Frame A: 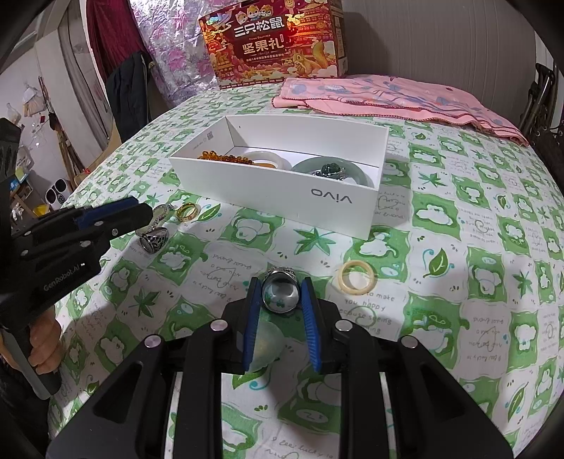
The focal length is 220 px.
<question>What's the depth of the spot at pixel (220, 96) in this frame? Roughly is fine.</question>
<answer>The camera is 48 cm from the spot at pixel (220, 96).</answer>
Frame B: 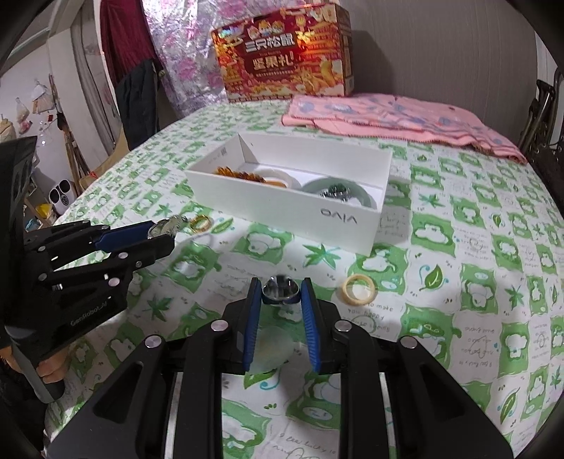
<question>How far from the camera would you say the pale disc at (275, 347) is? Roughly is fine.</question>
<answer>12 cm, roughly.</answer>
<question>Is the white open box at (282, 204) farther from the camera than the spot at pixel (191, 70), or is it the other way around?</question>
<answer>Probably the spot at pixel (191, 70).</answer>
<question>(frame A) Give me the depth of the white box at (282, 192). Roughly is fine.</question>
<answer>Estimated at 15 cm.</answer>
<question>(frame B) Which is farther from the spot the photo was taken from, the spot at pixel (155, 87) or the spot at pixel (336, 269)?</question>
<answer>The spot at pixel (155, 87) is the farther one.</answer>
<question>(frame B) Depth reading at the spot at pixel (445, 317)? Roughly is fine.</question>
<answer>Roughly 11 cm.</answer>
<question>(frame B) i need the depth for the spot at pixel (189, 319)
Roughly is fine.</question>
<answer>14 cm.</answer>
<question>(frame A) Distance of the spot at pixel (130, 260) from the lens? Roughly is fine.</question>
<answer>Depth: 17 cm.</answer>
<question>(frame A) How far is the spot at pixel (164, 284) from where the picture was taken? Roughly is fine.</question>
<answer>The spot at pixel (164, 284) sits about 14 cm away.</answer>
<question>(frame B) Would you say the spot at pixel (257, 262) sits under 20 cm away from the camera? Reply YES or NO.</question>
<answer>YES</answer>
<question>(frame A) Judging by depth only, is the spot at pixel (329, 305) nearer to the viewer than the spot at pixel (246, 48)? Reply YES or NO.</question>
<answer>YES</answer>
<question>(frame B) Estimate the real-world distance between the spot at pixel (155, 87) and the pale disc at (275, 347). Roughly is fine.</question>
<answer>About 108 cm apart.</answer>
